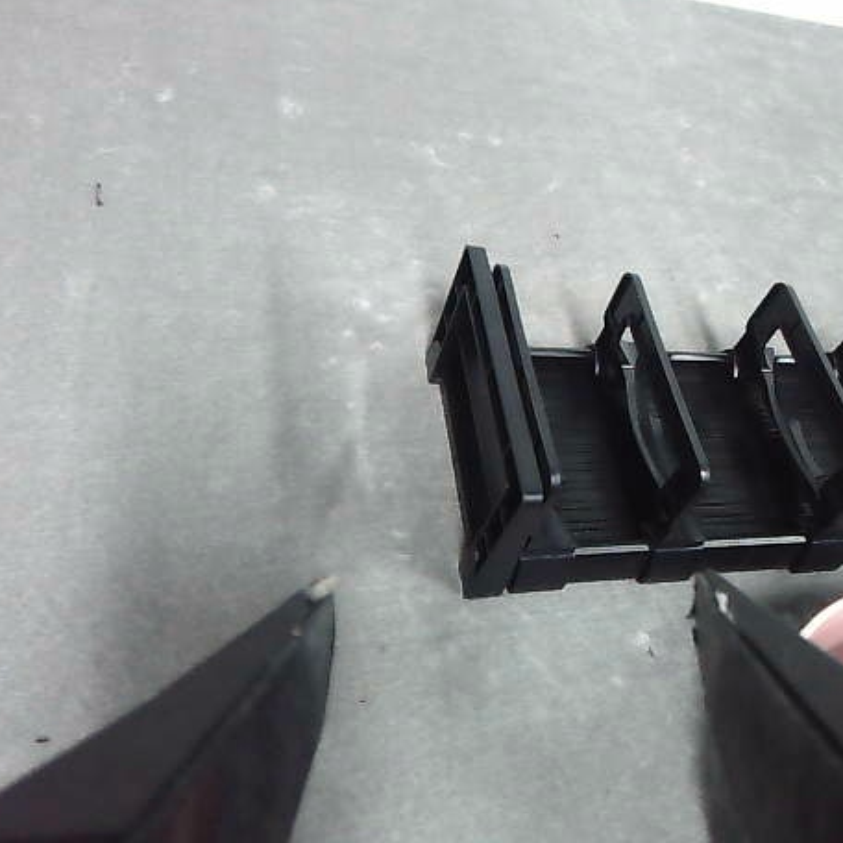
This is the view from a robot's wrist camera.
Question: Need depth of the black rack at pixel (620, 455) from the camera. Use centimeters. Digits only.
Answer: 39.2

